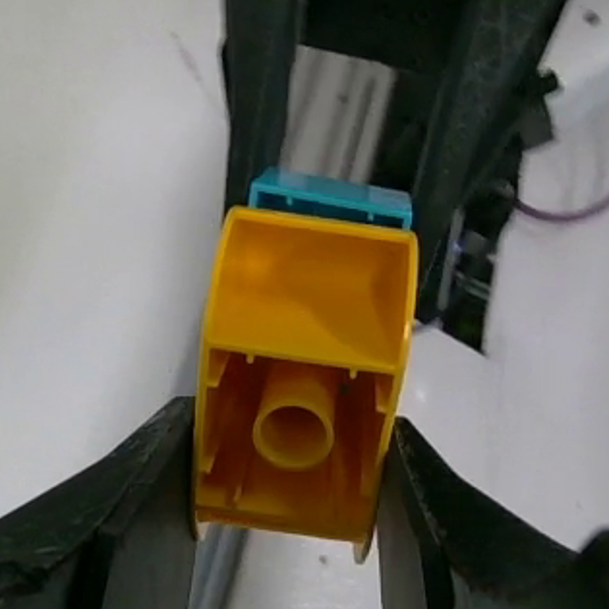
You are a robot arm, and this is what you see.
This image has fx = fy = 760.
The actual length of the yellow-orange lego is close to fifty-seven millimetres.
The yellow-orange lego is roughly thirty-three millimetres across.
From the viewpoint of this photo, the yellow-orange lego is one hundred twenty-four millimetres away.
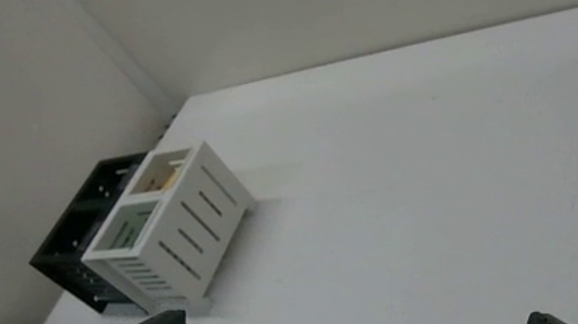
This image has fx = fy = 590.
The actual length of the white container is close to two hundred sixteen millimetres.
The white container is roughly one hundred forty-nine millimetres across.
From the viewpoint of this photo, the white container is six hundred ninety-eight millimetres away.
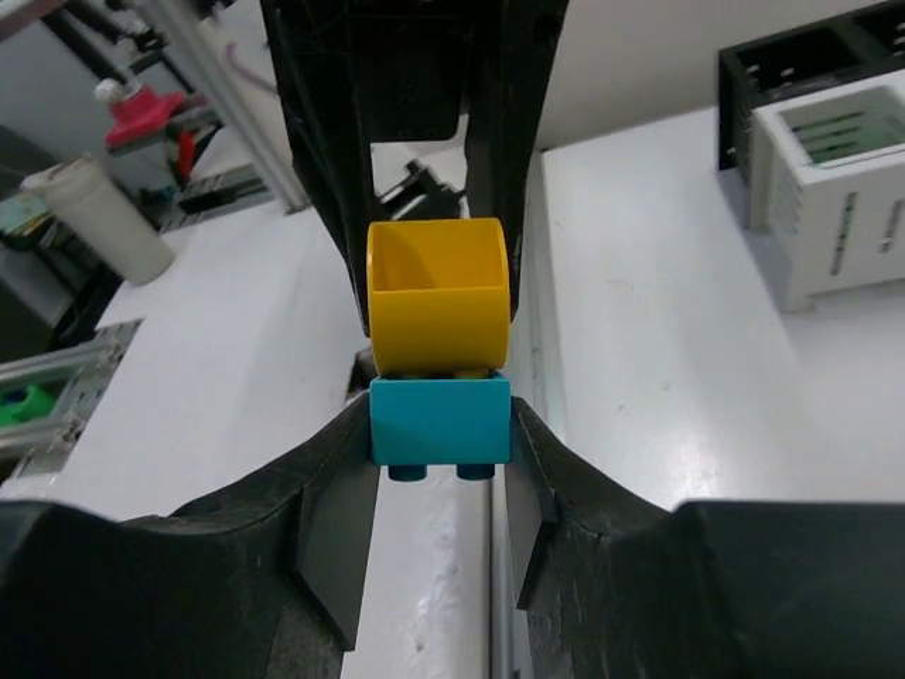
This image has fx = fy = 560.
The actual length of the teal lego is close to thirty-one millimetres.
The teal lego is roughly nineteen millimetres across.
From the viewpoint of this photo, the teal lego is one hundred twenty-four millimetres away.
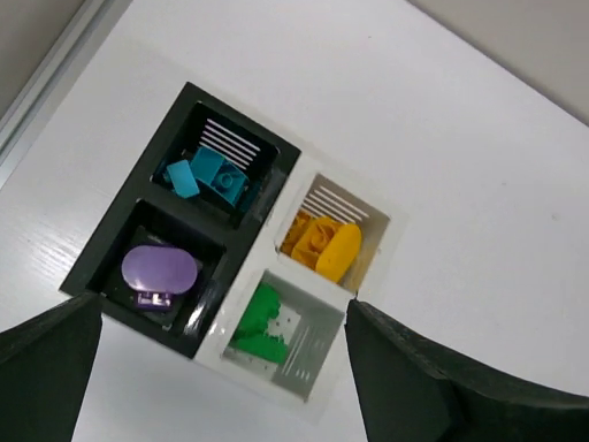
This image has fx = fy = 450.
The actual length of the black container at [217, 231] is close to one hundred eighty-five millimetres.
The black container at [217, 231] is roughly one hundred six millimetres across.
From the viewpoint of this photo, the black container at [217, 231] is three hundred forty-five millimetres away.
